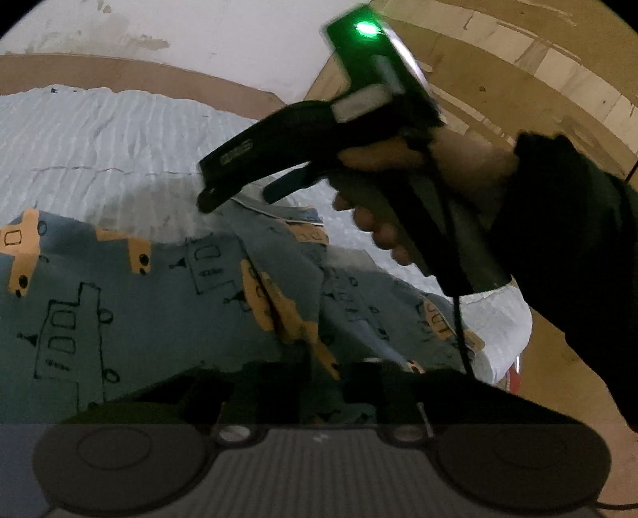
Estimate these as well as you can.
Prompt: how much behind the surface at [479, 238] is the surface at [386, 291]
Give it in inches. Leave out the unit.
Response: 6.4

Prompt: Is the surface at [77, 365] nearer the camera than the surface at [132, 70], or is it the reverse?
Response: surface at [77, 365]

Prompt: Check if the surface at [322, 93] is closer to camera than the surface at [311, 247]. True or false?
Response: False

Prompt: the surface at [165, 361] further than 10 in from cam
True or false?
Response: False

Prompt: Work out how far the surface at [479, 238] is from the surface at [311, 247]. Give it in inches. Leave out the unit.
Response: 6.8

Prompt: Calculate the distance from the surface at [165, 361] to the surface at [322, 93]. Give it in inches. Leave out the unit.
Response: 55.3

